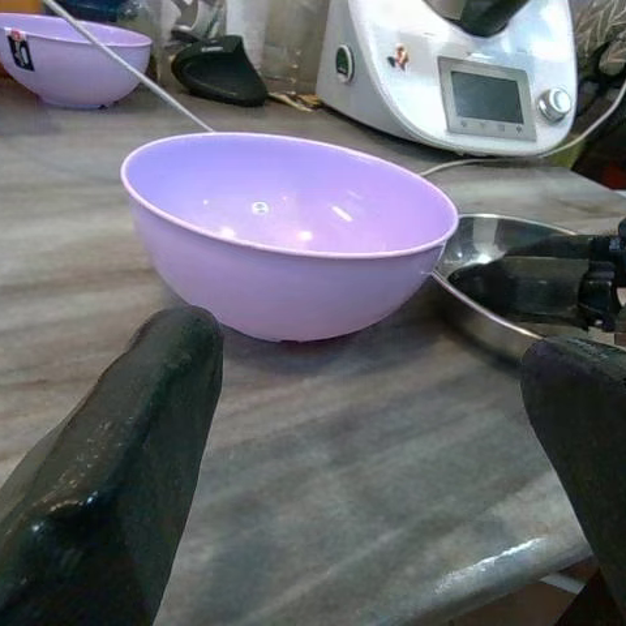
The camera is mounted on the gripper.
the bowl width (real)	11.5 centimeters
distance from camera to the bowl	29.0 centimeters
